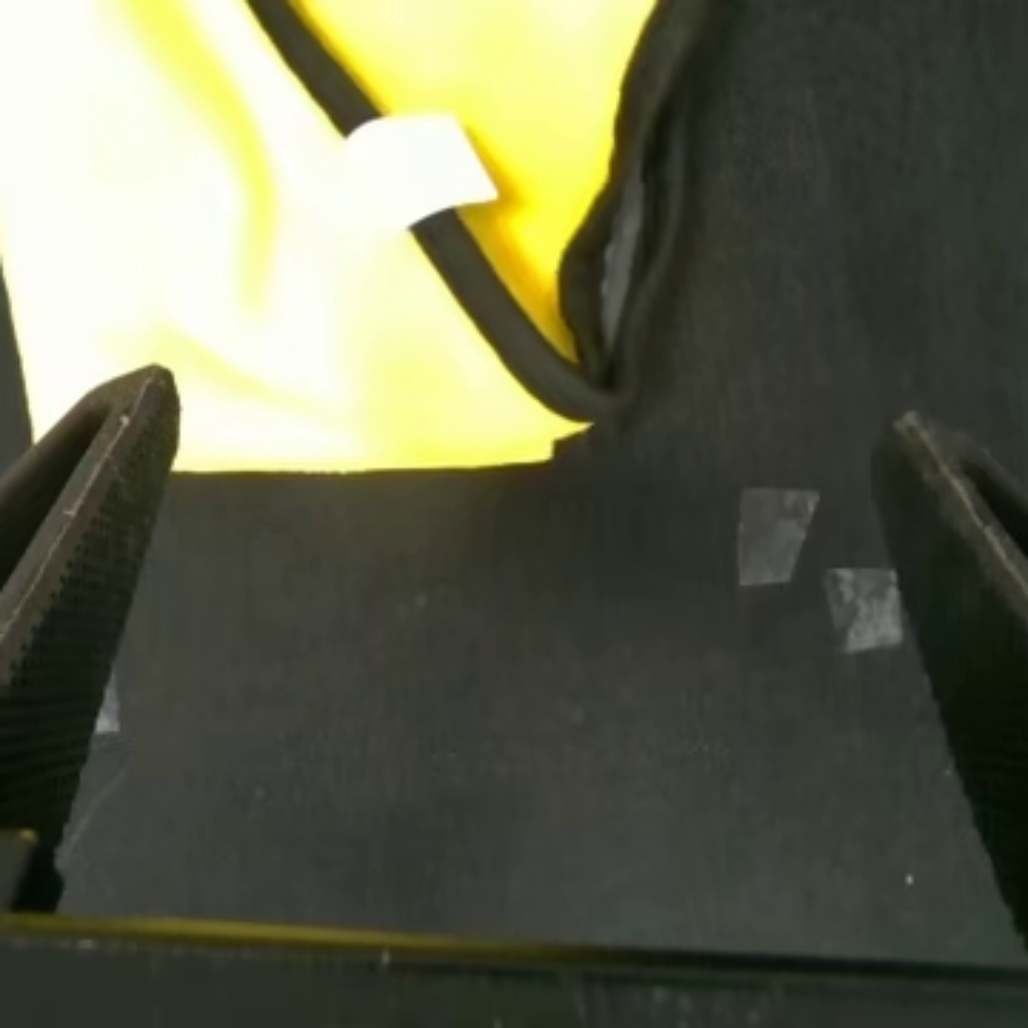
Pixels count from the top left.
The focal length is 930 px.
Would you mind estimating how wide the small white tag is? -> approx. 2.6 centimeters
